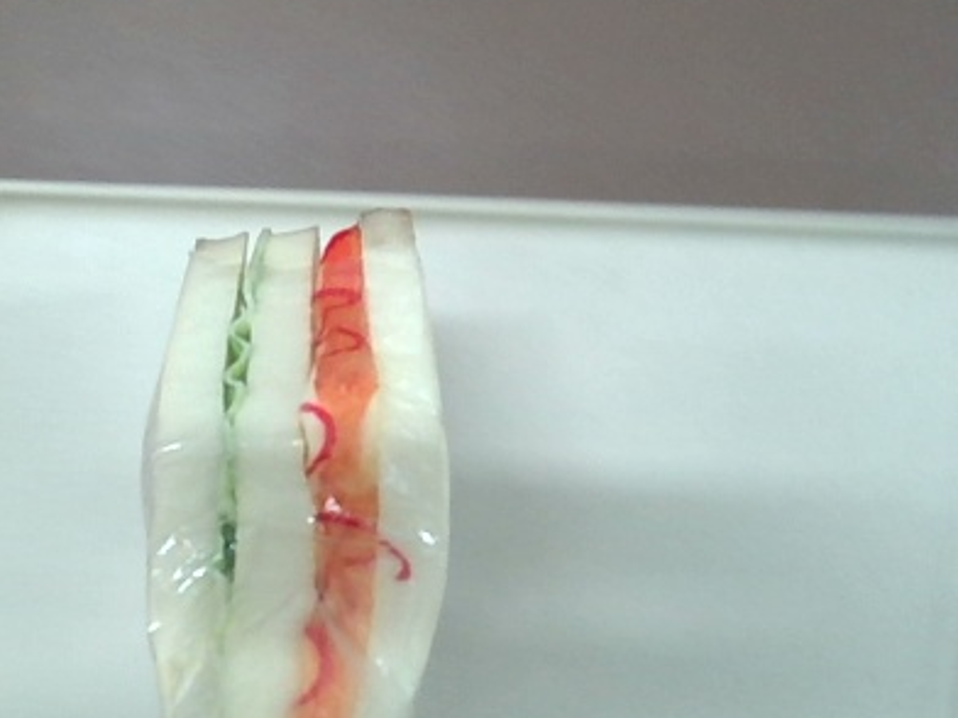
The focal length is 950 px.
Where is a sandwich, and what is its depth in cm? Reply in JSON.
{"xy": [299, 555], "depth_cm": 14.6}
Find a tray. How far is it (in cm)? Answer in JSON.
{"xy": [744, 582], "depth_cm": 32.1}
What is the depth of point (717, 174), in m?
0.302
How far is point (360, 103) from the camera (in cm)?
29.9
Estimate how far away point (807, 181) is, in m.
0.302
